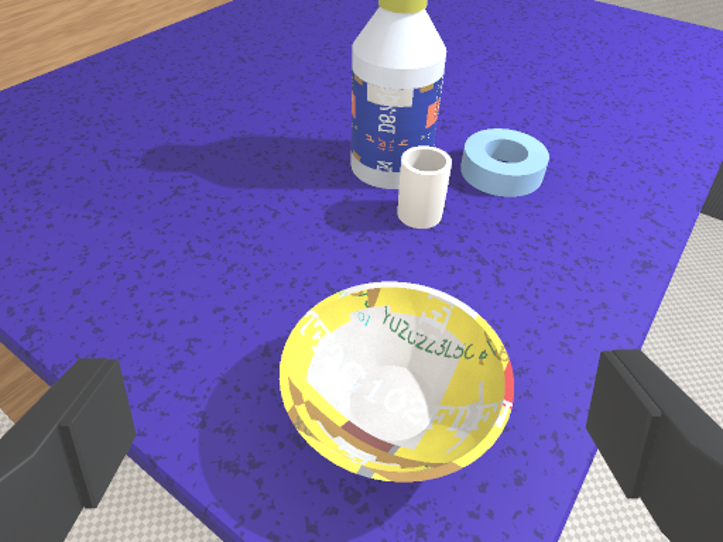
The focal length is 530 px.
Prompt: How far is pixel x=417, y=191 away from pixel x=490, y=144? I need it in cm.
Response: 10.4

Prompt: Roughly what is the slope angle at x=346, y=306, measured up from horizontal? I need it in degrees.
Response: 57

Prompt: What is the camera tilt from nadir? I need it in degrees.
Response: 44

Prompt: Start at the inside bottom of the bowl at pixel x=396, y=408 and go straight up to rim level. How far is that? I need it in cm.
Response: 3.1

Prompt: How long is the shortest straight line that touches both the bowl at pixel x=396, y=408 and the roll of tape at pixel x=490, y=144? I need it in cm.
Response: 13.8

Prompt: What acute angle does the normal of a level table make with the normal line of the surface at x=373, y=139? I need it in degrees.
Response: 90

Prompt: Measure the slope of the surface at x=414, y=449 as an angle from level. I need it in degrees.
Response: 42

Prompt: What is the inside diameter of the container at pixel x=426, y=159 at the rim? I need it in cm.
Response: 2.6

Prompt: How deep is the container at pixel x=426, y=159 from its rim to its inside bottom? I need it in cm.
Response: 4.3

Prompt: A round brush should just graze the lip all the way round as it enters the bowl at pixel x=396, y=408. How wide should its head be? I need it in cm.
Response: 9.9

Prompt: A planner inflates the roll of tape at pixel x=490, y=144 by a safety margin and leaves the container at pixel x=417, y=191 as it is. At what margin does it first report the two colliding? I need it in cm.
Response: 3.8

